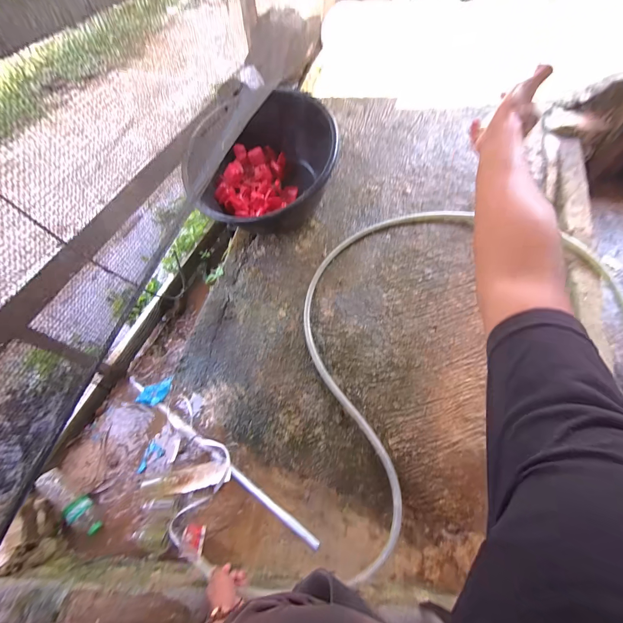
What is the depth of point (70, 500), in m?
0.781
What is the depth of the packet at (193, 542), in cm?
78.9
